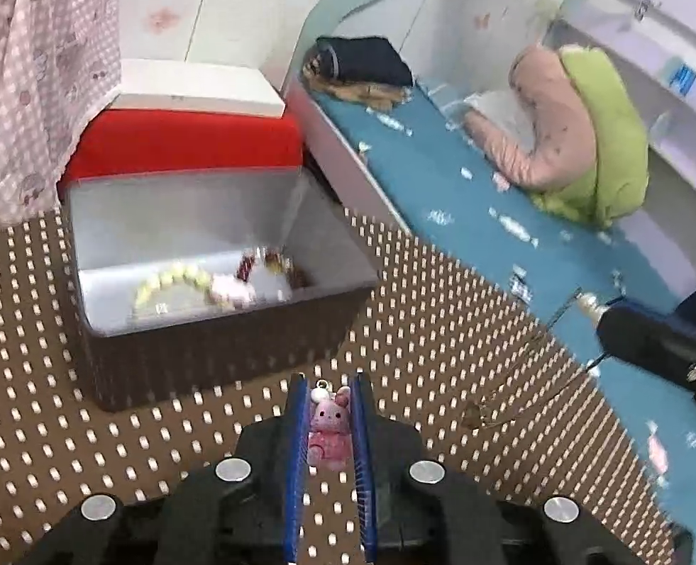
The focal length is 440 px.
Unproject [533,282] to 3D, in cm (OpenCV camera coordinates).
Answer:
(45.3, 0.1, 100.9)

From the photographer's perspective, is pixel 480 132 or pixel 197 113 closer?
pixel 197 113

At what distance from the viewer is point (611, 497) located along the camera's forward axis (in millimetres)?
257

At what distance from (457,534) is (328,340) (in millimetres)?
181

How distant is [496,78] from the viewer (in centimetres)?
183.9

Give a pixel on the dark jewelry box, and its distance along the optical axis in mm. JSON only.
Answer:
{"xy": [218, 348], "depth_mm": 189}

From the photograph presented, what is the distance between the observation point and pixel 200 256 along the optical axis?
0.898ft

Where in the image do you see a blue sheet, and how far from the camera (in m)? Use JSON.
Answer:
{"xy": [509, 227], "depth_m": 1.164}

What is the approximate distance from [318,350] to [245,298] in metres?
0.053

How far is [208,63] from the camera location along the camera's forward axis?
1323mm

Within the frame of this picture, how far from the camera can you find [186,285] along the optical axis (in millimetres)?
254

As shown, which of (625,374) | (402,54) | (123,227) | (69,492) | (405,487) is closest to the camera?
(405,487)

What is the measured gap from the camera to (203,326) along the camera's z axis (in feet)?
0.558

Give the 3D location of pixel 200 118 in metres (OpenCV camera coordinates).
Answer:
(-0.412, -0.460, 1.124)

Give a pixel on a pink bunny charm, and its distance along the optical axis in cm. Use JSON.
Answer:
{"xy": [329, 427], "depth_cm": 11.8}

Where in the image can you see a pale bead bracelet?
(169, 278)

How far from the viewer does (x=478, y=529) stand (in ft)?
0.210

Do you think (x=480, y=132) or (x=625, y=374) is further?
(x=480, y=132)

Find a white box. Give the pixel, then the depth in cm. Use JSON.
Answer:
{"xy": [192, 87], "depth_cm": 114.7}

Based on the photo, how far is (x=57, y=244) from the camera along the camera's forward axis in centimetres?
23.7

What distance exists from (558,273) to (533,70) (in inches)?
30.80

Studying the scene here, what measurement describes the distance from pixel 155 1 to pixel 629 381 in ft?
5.568
